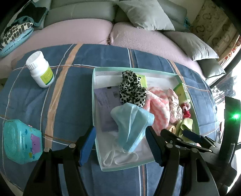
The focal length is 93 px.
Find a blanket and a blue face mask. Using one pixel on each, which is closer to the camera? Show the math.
Blanket: pixel (72, 93), depth ~ 20.4 cm
Blue face mask: pixel (132, 128), depth ~ 14.4 cm
Comparison: 14.4 < 20.4
Closer to the camera: blue face mask
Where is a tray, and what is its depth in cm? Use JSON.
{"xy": [96, 105], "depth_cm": 19.5}
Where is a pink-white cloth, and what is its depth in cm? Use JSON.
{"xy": [156, 111], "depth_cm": 19.0}
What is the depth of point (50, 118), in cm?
16.8
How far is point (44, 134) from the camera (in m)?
0.149
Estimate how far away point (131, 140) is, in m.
0.143
